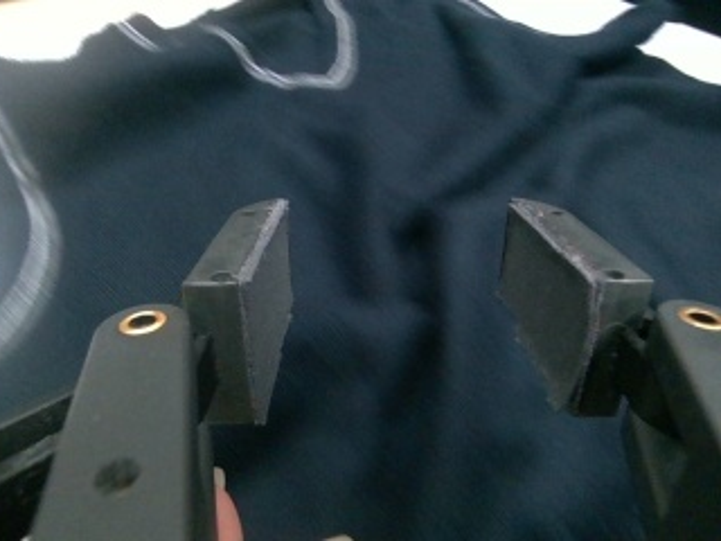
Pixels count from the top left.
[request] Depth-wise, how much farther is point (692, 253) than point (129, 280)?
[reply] 3.9 cm.
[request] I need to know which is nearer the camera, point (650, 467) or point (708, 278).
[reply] Point (650, 467).
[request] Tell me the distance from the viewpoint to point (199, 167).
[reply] 24.5 cm.
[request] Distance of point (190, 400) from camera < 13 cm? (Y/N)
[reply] Y.
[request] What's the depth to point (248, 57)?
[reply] 31.9 cm.
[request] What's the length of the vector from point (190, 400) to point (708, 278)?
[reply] 24.7 cm.
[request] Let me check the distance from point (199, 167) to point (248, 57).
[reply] 11.5 cm.
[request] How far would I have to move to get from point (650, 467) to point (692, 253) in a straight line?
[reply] 20.8 cm.
